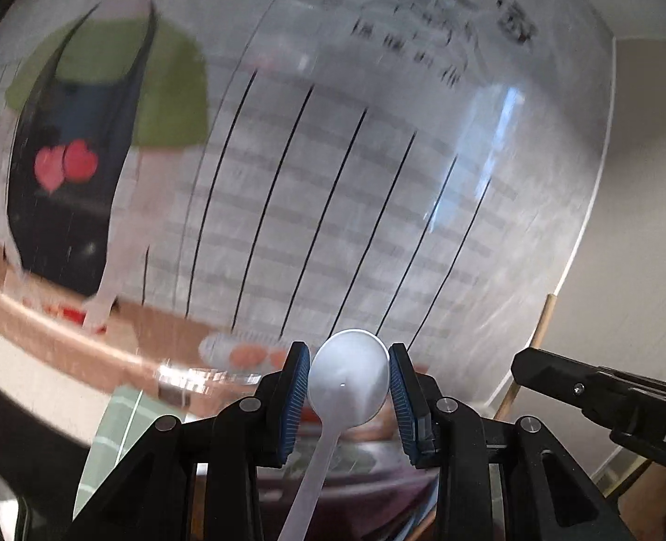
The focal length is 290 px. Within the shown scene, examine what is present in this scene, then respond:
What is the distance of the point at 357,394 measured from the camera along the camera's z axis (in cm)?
11.2

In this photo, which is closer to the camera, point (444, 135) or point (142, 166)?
point (142, 166)

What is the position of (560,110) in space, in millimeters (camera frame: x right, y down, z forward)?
(239, -173, 196)

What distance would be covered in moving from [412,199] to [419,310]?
0.331ft

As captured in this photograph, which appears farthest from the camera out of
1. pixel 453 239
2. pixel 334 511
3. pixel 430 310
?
pixel 430 310

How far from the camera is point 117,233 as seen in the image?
17.5cm

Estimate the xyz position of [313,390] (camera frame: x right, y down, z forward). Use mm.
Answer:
(-9, 51, 115)

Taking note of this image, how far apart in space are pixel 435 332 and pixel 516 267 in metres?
0.112

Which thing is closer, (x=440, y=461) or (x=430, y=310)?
(x=440, y=461)

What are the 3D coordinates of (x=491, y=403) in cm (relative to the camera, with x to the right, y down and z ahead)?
(22.5, 19.1, 33.3)

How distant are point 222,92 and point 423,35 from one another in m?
0.156

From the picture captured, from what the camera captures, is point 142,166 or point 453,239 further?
point 453,239

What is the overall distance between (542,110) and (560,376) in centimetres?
25.6

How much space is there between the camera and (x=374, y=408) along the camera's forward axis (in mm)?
109

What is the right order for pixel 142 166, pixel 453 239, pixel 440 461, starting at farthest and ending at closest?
1. pixel 453 239
2. pixel 142 166
3. pixel 440 461

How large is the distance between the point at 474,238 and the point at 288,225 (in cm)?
16.0

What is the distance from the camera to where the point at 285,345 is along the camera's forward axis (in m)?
0.237

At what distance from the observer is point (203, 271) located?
0.658 feet

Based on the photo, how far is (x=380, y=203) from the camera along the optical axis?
0.677 ft

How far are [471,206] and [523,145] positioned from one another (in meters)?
0.087

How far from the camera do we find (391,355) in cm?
11.3

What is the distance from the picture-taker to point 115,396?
0.633ft

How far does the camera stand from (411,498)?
145mm
